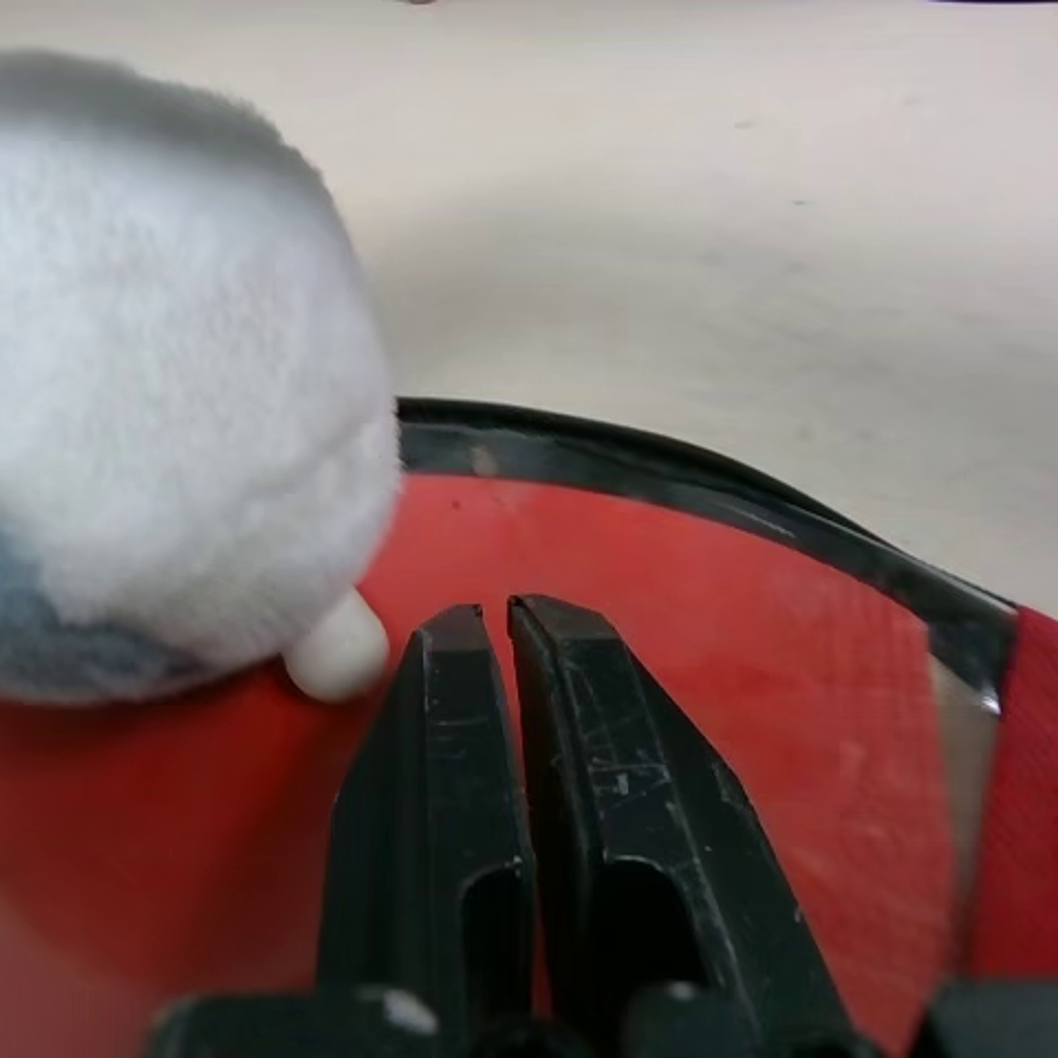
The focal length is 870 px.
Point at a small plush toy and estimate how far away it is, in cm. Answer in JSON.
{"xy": [56, 424], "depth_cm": 7.6}
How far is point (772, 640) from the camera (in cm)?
11.7
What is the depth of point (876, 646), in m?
0.12
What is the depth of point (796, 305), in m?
0.22
